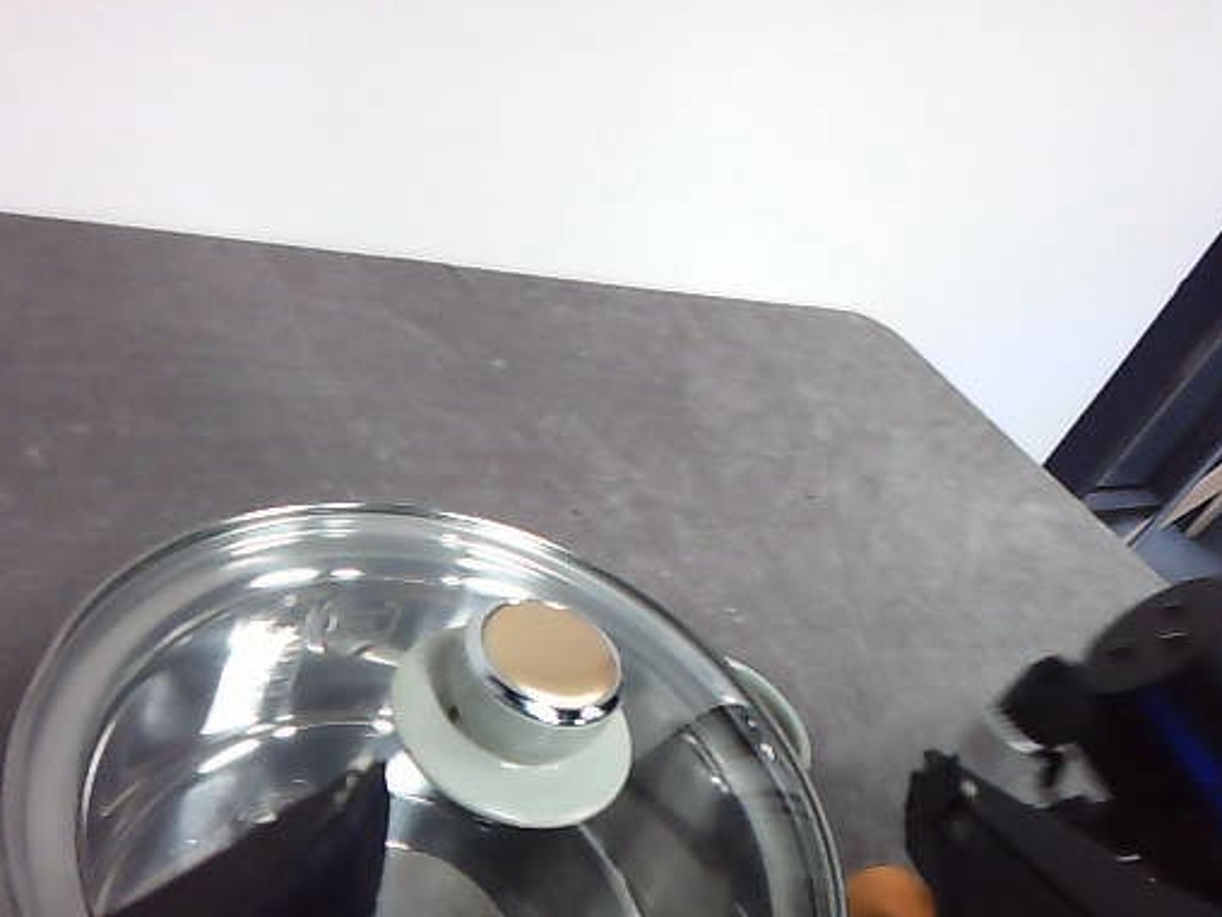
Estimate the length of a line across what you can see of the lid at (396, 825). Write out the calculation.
True size ≈ 24.8 cm
Edges: (3, 823), (823, 828)
Apparent size = √((823 − 3)² + (828 − 823)²) = 820 px
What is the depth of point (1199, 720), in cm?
35.4
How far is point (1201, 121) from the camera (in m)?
1.224
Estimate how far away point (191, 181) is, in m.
0.705
